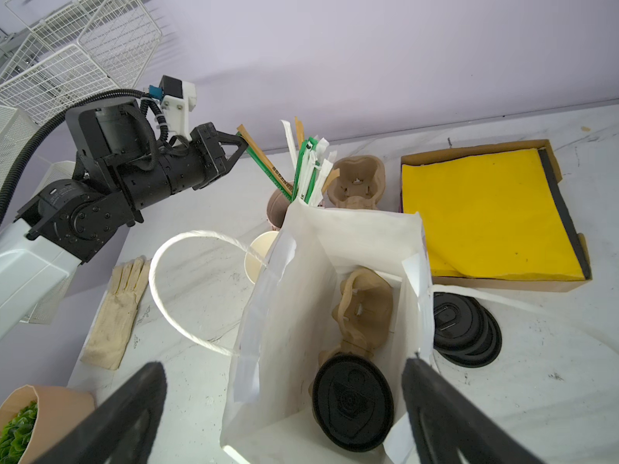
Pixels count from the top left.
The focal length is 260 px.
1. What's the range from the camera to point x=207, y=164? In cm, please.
34.6 cm
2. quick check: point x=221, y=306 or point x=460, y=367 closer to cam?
Point x=460, y=367
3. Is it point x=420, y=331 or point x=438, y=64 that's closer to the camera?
Point x=420, y=331
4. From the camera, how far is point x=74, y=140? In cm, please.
24.2 cm
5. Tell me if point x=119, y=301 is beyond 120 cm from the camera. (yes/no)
No
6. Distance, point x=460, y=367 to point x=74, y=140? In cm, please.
54.8 cm
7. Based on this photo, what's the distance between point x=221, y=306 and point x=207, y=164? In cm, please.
30.8 cm
